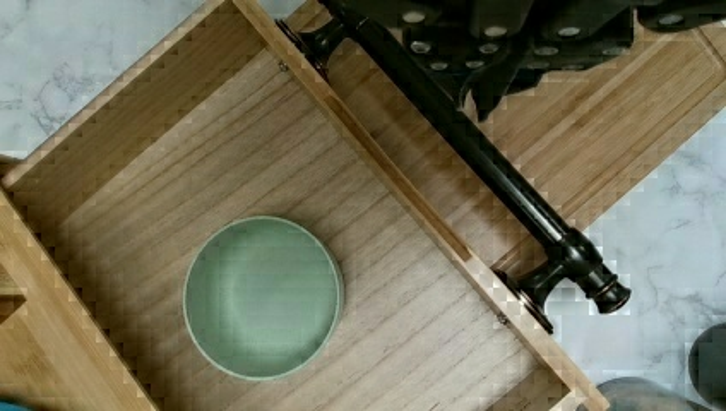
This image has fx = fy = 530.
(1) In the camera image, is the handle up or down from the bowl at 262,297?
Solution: up
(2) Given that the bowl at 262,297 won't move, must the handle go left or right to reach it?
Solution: left
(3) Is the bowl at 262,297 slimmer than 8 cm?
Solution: no
